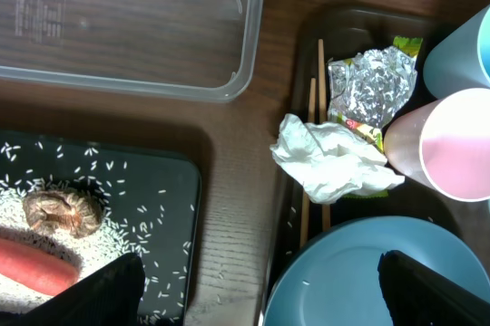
Do I correct left or right to get aligned with the black tray located at (161, 170)? left
How long is a straight line from the fingertips to the carrot (cm)? 26.0 cm
State the lateral offset of the white napkin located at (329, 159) with respect to the gripper tips. Report lengths in cm. right 5.6 cm
Based on this wrist cam shot, is the pink cup left of where the TCP is now? no
